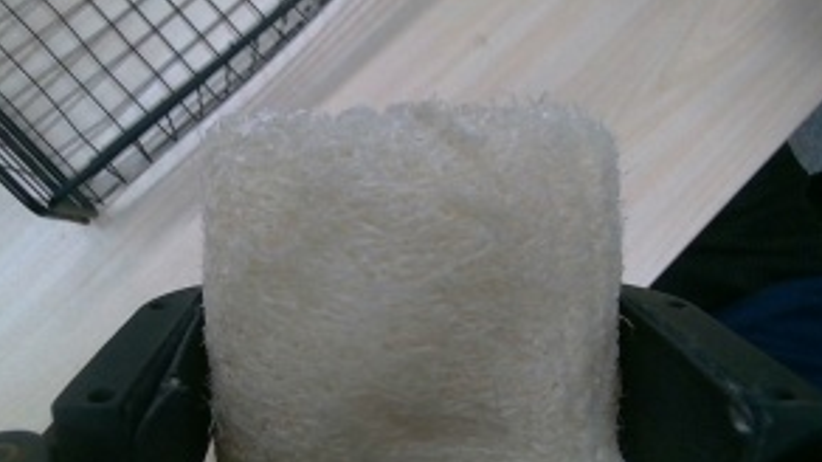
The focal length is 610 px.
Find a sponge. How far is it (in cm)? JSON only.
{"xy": [412, 359], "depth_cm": 7.5}
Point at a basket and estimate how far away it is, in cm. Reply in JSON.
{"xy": [80, 63], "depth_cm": 24.7}
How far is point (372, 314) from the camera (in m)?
0.075
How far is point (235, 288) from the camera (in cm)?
8.0
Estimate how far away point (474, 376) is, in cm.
7.6
